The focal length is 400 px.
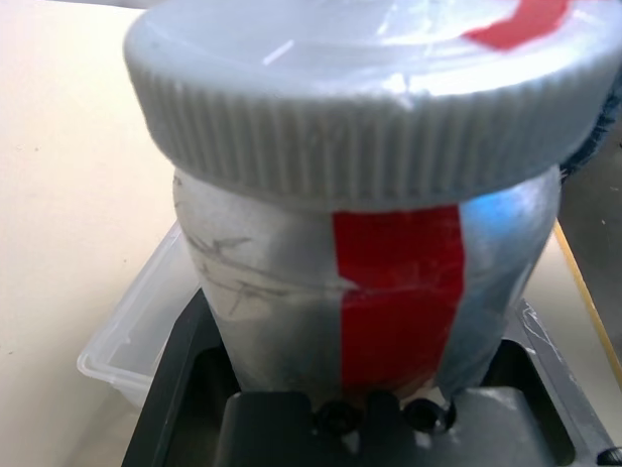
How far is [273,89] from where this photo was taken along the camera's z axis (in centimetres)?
4.6

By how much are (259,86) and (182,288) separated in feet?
0.685

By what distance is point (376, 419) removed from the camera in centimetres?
5.9

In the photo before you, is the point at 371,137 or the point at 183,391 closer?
the point at 371,137

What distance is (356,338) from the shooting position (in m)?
0.061

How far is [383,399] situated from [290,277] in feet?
0.079

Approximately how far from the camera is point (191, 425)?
0.072m

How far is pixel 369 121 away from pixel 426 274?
2.4 centimetres

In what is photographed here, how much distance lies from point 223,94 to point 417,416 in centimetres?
5.4

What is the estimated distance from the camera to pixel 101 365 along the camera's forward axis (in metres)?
0.196

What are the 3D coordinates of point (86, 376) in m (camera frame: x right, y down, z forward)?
(-0.111, 0.071, 0.197)

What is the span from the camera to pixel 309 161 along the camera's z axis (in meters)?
0.049

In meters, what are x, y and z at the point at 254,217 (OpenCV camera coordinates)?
(-0.008, -0.002, 0.058)

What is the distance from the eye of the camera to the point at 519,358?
0.251ft

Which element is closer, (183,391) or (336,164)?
(336,164)

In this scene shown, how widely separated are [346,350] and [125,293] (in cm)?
20.1

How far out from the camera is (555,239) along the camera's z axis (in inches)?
11.36

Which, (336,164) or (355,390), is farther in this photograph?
(355,390)

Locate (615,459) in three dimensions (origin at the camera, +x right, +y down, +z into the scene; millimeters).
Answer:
(47, 35, 60)

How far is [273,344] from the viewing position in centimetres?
6.7
